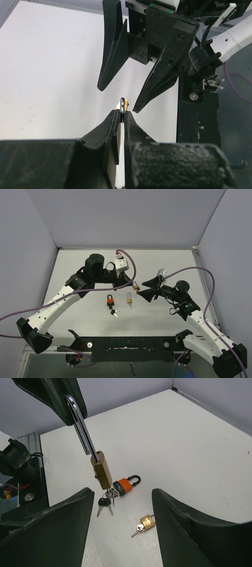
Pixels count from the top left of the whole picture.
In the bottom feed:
Operator: Robot hand: nearer to the brass long-shackle padlock at pixel (101, 470) or to the small key at pixel (138, 528)? Use a full sentence.
Robot: Among the brass long-shackle padlock at pixel (101, 470) and the small key at pixel (138, 528), the end effector's fingertips are closer to the brass long-shackle padlock.
